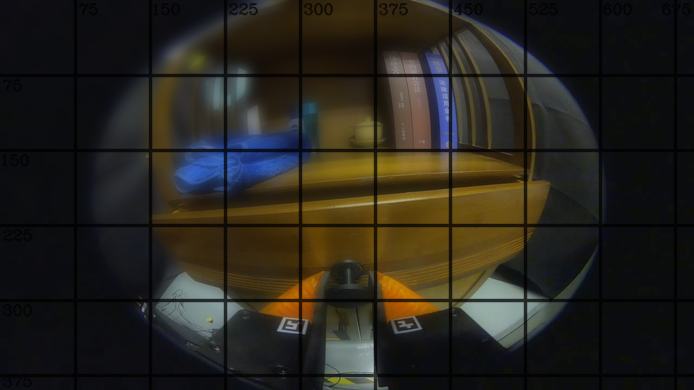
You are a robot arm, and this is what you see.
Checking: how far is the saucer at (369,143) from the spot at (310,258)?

~32.2 cm

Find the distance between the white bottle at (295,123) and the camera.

~38.2 cm

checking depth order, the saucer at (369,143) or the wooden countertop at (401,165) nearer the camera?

the wooden countertop

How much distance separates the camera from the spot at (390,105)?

~29.8 cm

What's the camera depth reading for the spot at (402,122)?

~29.6 cm

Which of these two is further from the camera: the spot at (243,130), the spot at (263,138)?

the spot at (243,130)

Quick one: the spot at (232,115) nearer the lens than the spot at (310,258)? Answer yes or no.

no

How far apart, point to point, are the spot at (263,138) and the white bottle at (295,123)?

~20.4 cm

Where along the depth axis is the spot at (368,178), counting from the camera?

~15.4 cm

